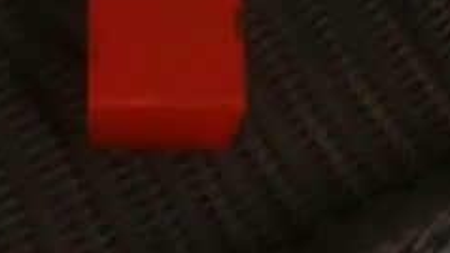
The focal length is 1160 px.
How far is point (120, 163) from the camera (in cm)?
41.4
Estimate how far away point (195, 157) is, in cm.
41.7
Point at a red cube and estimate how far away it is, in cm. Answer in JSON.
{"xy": [165, 40], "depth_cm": 37.2}
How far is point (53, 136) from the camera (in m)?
0.412
